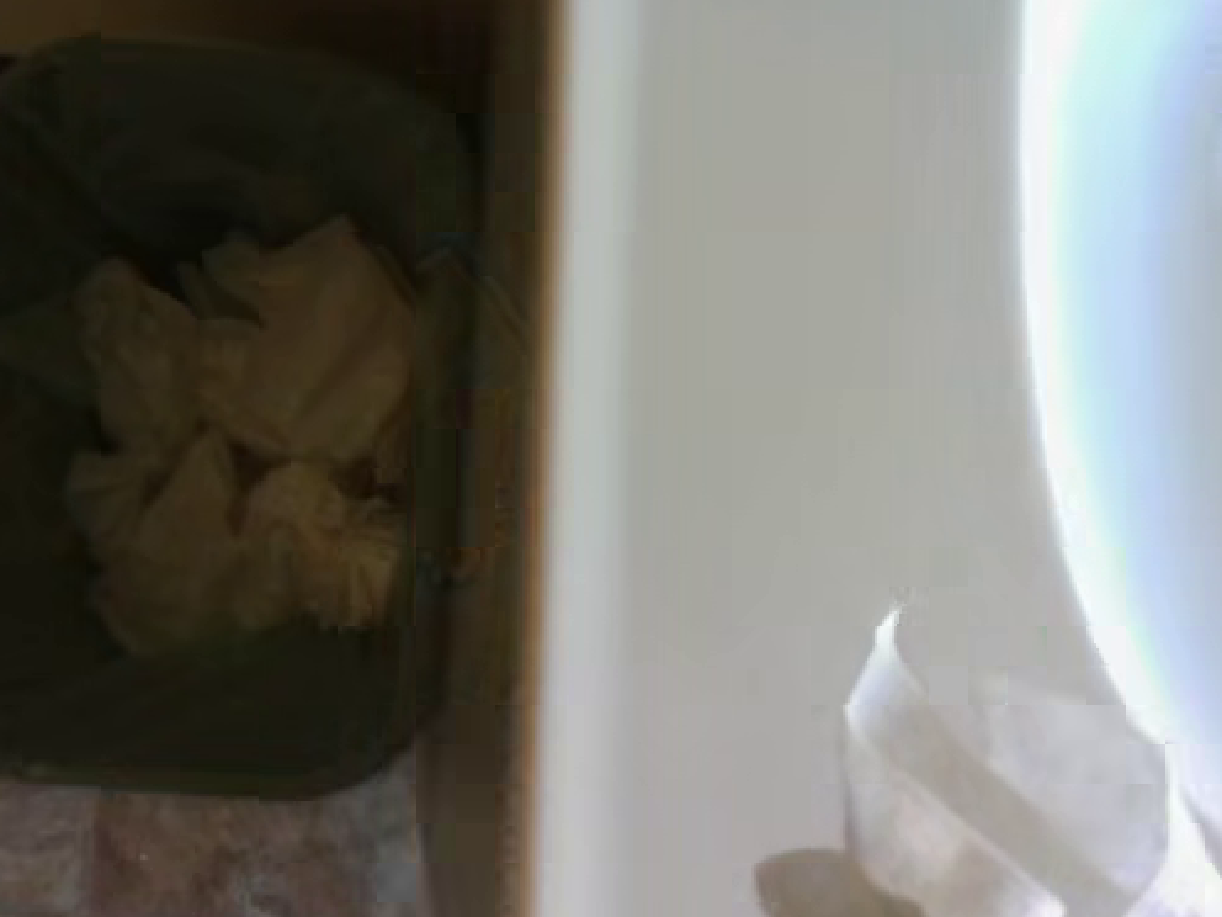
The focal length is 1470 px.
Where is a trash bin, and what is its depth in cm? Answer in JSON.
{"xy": [134, 151], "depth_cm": 81.0}
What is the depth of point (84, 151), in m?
0.795
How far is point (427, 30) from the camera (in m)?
0.870
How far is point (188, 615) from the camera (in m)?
0.942
